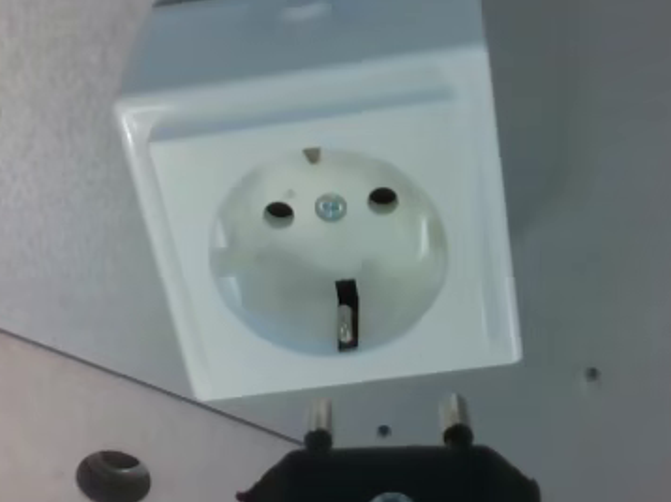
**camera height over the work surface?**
216 mm.

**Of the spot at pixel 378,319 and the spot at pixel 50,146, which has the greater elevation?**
The spot at pixel 378,319.

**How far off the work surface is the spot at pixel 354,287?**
35 mm.

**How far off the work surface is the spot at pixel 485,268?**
49 mm.

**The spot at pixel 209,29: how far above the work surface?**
17 mm.

